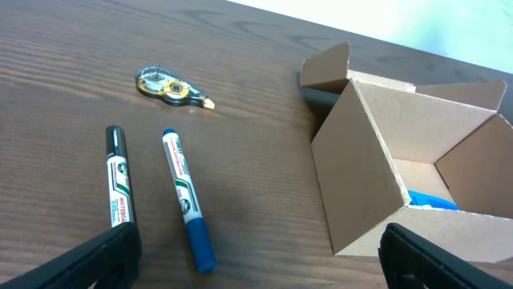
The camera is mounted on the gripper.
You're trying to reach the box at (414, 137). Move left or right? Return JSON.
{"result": "right"}
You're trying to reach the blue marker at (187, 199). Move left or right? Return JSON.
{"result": "left"}
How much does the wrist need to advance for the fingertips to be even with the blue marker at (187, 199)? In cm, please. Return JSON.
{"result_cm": 10.3}
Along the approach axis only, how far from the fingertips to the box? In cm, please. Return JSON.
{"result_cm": 22.2}
